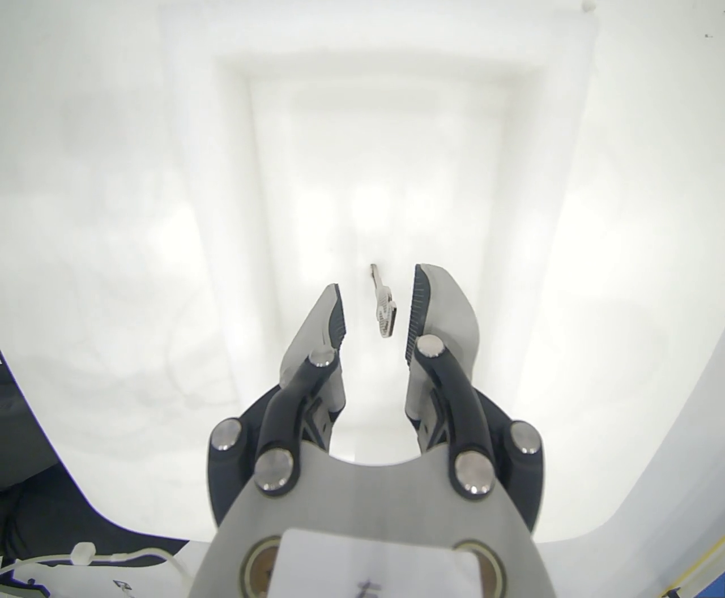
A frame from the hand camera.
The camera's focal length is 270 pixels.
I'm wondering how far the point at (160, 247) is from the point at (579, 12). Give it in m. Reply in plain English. About 0.251 metres.
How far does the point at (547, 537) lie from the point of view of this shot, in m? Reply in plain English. Maybe 0.258 metres.
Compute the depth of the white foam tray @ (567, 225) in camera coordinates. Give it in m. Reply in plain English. Looks like 0.147 metres.
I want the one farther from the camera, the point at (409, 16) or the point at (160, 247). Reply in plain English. That's the point at (160, 247).
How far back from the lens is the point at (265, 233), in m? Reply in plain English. That's 0.154 metres.
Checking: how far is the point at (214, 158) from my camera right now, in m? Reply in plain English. 0.140 metres or so.
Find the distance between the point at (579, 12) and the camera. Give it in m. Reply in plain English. Depth: 0.113 metres.
